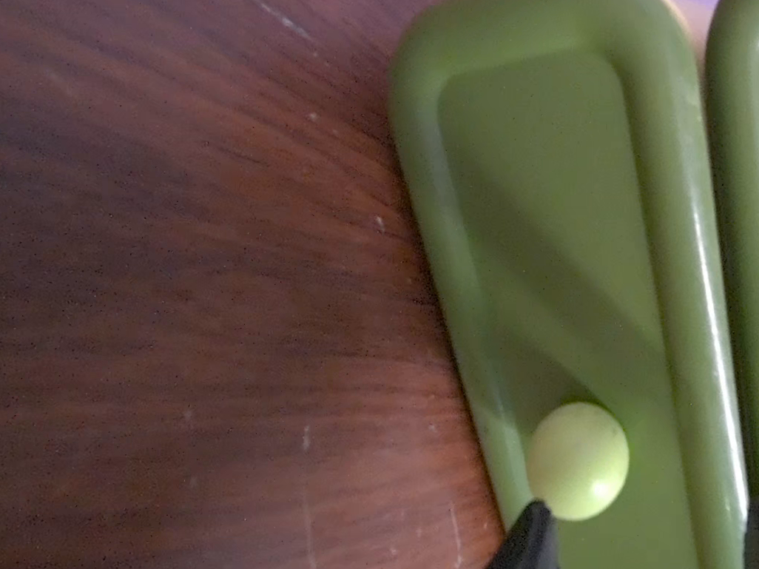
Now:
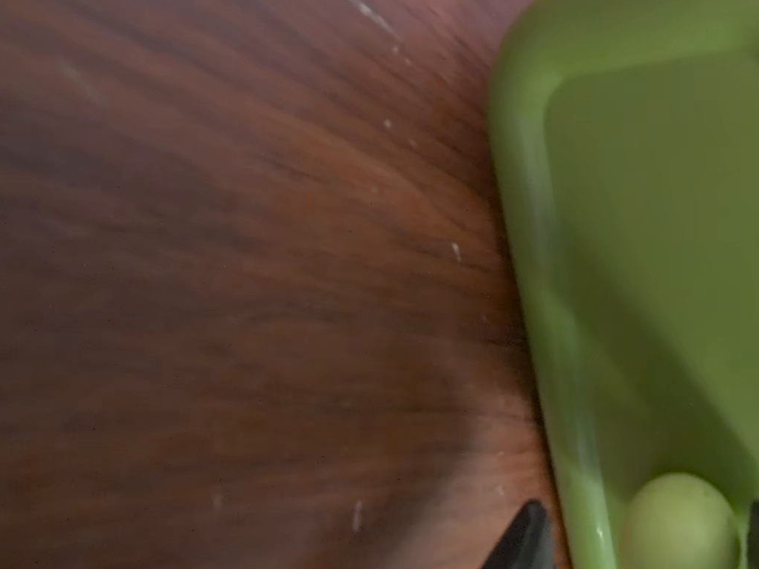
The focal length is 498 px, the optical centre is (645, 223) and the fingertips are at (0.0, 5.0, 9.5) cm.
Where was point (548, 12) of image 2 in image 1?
[434, 21]
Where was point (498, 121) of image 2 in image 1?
[399, 113]
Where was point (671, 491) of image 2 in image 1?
[567, 417]
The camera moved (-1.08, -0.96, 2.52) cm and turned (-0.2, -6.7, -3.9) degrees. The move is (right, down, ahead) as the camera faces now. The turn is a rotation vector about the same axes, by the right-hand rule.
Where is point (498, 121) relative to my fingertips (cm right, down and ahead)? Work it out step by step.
In image 1: (399, 113)
Lens distortion: small, but non-square pixels can throw off triangulation
Depth by eye ~ 9.4 cm
Right of the camera = (x - centre x) * depth / focal length = (498 - 645) * 9.4 / 498 = -2.8 cm
Down from the camera = (y - centre y) * depth / focal length = (121 - 223) * 9.4 / 498 = -1.9 cm
From the fingertips = (right, down, depth) - fingertips = (-2.8, -1.9, 9.4) - (0.0, 5.0, 9.5) = (-2.8, -6.9, -0.1) cm
Would closing now pinch that exact spot? no
